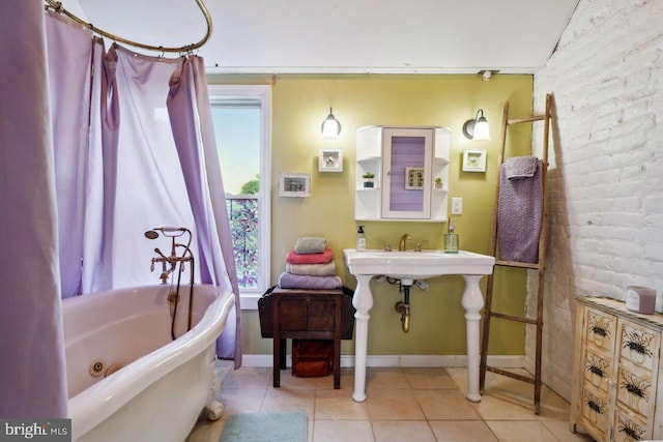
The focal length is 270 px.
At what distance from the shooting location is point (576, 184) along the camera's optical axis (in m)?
1.70

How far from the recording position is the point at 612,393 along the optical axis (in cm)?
125

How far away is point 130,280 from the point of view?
1.68 m

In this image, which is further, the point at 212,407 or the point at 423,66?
the point at 423,66

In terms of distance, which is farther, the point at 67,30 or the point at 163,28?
the point at 163,28

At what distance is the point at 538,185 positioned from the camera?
1.78m

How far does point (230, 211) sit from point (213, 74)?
1.06m

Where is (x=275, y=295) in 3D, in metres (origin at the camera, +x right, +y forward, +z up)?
(-0.37, 1.78, -0.49)

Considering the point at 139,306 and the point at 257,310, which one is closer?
the point at 139,306

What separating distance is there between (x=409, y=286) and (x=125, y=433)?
1602 mm

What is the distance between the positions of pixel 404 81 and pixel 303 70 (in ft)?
2.55

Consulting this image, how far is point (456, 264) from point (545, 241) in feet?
2.56

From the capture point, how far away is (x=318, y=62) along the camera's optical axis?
1987 millimetres

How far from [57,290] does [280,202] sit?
5.04 ft

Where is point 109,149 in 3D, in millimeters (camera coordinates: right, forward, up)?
(-1262, 1539, 406)

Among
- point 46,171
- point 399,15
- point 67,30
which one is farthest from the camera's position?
point 399,15

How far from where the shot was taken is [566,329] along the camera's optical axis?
5.78 feet

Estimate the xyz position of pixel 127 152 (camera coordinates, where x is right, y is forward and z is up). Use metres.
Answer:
(-1.22, 1.63, 0.41)

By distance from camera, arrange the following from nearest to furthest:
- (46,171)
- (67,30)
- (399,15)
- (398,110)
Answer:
1. (46,171)
2. (67,30)
3. (399,15)
4. (398,110)

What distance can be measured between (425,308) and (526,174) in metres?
1.19

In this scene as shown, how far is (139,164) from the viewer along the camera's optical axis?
1.64 metres

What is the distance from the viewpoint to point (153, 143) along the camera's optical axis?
1.65 metres

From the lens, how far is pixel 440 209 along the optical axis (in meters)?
2.08
